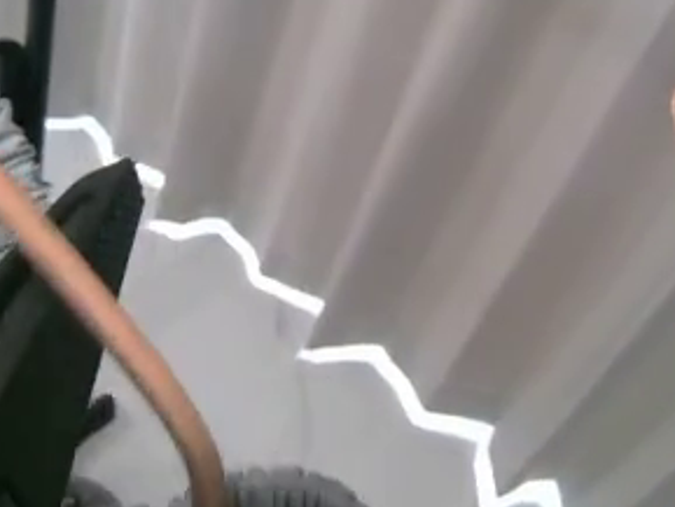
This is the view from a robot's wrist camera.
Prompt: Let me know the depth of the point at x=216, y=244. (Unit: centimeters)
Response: 151.1 cm

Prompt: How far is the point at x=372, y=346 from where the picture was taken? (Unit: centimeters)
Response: 141.6 cm

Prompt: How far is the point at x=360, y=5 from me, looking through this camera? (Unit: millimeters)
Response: 1104 mm

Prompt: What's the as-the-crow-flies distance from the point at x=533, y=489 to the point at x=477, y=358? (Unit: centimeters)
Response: 25.1 cm

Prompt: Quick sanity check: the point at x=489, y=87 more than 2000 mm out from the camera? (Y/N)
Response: N

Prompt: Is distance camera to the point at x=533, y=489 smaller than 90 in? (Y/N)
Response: Y

